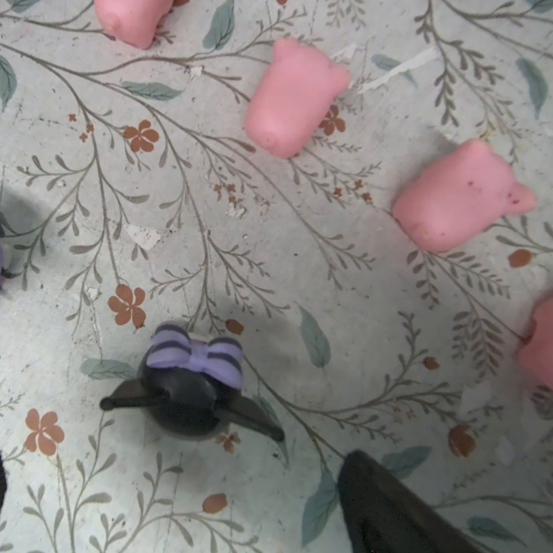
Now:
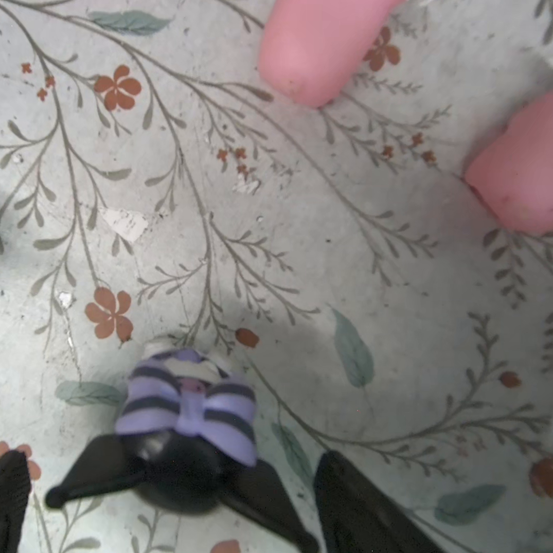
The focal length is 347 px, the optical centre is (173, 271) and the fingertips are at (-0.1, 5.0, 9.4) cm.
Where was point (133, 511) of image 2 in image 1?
[140, 469]
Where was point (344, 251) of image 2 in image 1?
[307, 262]
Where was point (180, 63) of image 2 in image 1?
[188, 121]
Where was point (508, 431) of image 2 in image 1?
[431, 403]
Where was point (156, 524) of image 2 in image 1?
[158, 480]
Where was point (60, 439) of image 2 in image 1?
[82, 407]
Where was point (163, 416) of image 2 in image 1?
[180, 353]
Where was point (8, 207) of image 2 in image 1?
[51, 220]
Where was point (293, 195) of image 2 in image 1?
[270, 220]
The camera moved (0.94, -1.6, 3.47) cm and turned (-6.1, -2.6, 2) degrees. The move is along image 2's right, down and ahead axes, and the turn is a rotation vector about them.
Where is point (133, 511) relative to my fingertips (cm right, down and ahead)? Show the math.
In image 1: (140, 469)
Lens distortion: small
Corrected for the turn = (140, 469) rotated by (6.1, 2.6, -2) degrees = (163, 423)
Disparity in y = 423 - 511 = -88 px
Pixels from centre = 423 - 271 = 152 px
Depth = (focal length * move down - pixels from centre * move ahead) / disparity = (347 * (-1.6) - 152 * 3.47) / (-88) = (-555.2 - 527.44) / (-88) = -1082.64 / (-88) = 12.3 cm
Right of the camera ≈ -1.4 cm
Down from the camera ≈ 8.0 cm
From the fingertips = (right, down, depth) - fingertips = (-1.4, 8.0, 12.3) - (-0.1, 5.0, 9.4) = (-1.3, 3.0, 2.9) cm
If I closed now, would that point be between the fingertips? no
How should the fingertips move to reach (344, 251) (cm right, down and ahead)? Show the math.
In image 1: (307, 262)
Lens distortion: small
Corrected for the turn = (307, 262) rotated by (6.1, 2.6, -2) degrees = (326, 219)
Disparity in y = 219 - 251 = -32 px
Pixels from centre = 219 - 271 = -52 px
Depth = (focal length * move down - pixels from centre * move ahead) / disparity = (347 * (-1.6) - (-52) * 3.47) / (-32) = (-555.2 - (-180.44)) / (-32) = -374.76 / (-32) = 11.7 cm
Right of the camera = (x - centre x) * depth / focal length = (344 - 173) * 11.7 / 347 = 5.8 cm
Down from the camera = (y - centre y) * depth / focal length = (251 - 271) * 11.7 / 347 = -0.7 cm
From the fingertips = (right, down, depth) - fingertips = (5.8, -0.7, 11.7) - (-0.1, 5.0, 9.4) = (5.9, -5.7, 2.3) cm
If I closed now, would that point be between the fingertips? no
